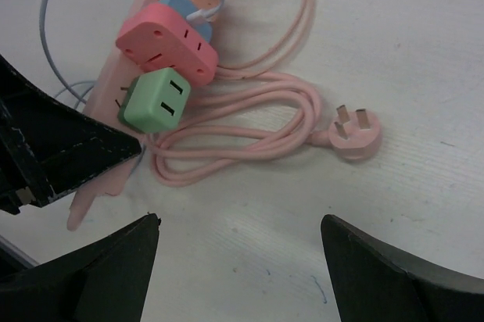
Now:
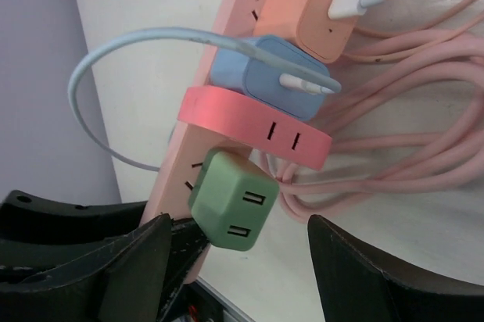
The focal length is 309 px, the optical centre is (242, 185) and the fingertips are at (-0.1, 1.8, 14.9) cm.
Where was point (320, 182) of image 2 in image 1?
[191, 151]
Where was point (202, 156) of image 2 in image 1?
[130, 82]
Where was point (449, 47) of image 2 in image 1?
[290, 82]
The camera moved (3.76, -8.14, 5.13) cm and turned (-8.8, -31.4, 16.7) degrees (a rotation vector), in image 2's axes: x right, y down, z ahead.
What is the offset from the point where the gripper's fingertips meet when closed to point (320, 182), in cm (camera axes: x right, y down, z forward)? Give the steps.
Same point in image 1: (191, 151)
Lens distortion: small
Corrected for the turn = (191, 151) rotated by (8.8, 31.4, -16.7) degrees = (349, 89)
Parallax in y = 89 - 182 = -93 px
Pixels from centre = 89 - 185 = -96 px
Depth = (focal length * move down - pixels from centre * move ahead) / parallax = (309 * (-8.14) - (-96) * 5.13) / (-93) = (-2515.26 - (-492.48)) / (-93) = -2022.78 / (-93) = 21.8 cm
Right of the camera = (x - centre x) * depth / focal length = (320 - 242) * 21.8 / 309 = 5.5 cm
Down from the camera = (y - centre y) * depth / focal length = (182 - 185) * 21.8 / 309 = -0.2 cm
Offset = (right, down, depth) - fingertips = (5.5, -0.2, 21.8) - (-0.1, 1.8, 14.9) = (5.6, -2.0, 6.9) cm
Between the fingers? no
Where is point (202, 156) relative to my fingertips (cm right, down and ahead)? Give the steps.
Same point in image 1: (130, 82)
Lens distortion: small
Corrected for the turn = (130, 82) rotated by (8.8, 31.4, -16.7) degrees = (270, 47)
Parallax in y = 47 - 156 = -109 px
Pixels from centre = 47 - 185 = -138 px
Depth = (focal length * move down - pixels from centre * move ahead) / parallax = (309 * (-8.14) - (-138) * 5.13) / (-109) = (-2515.26 - (-707.94)) / (-109) = -1807.32 / (-109) = 16.6 cm
Right of the camera = (x - centre x) * depth / focal length = (202 - 242) * 16.6 / 309 = -2.1 cm
Down from the camera = (y - centre y) * depth / focal length = (156 - 185) * 16.6 / 309 = -1.6 cm
Offset = (right, down, depth) - fingertips = (-2.1, -1.6, 16.6) - (-0.1, 1.8, 14.9) = (-2.0, -3.4, 1.7) cm
Between the fingers? no
